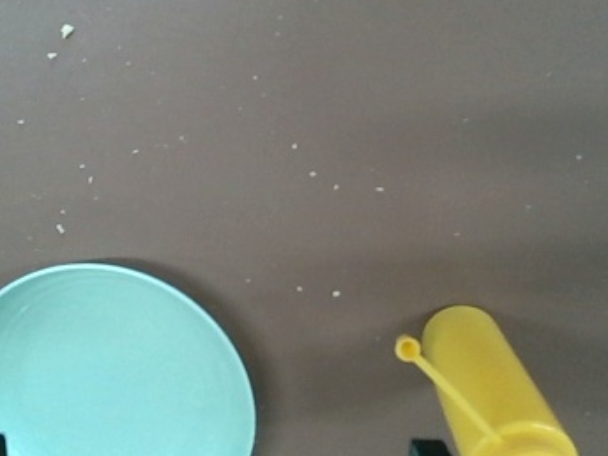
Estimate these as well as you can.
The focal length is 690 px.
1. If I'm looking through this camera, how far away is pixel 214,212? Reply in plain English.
That's 422 millimeters.
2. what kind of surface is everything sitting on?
A plain, dark brownish-grey flat surface.
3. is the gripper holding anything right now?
It doesn't look like it; only small dark bits that may be the fingertips show at the bottom and left edges, with nothing clearly gripped.
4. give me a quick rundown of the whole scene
A round mint-green plate sits at the lower left and a yellow bottle with a strap-like cap attachment lies at the lower right, both cut off by the frame. Small pale crumbs are scattered over the brownish surface, mostly in the upper and middle areas.
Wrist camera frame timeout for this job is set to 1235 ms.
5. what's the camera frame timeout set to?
The frame timeout is 1235 ms.
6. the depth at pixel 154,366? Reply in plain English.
Depth: 444 millimeters.
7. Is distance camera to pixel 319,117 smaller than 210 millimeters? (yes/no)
no
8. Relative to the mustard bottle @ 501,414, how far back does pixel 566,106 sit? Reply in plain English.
By about 91 millimeters.
